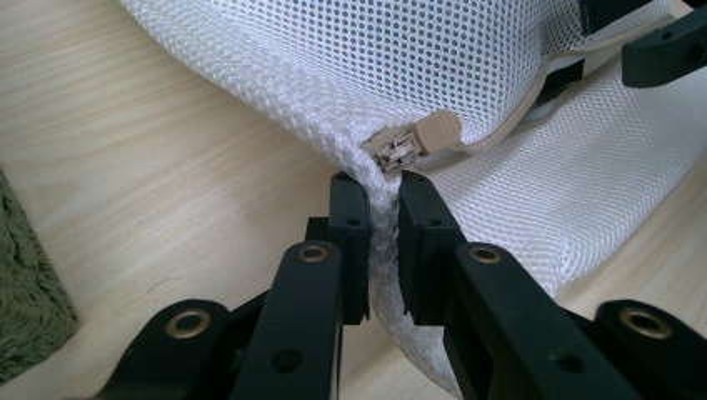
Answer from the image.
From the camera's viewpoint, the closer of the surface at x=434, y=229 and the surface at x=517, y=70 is the surface at x=434, y=229.
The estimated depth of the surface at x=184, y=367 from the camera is 0.05 m.
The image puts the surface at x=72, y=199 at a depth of 0.15 m.
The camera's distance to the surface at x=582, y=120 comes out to 0.21 m.
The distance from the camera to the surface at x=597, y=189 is 0.19 m.
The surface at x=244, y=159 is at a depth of 0.18 m.
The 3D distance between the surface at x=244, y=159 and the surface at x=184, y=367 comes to 0.14 m.
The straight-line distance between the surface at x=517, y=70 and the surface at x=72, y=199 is 0.21 m.
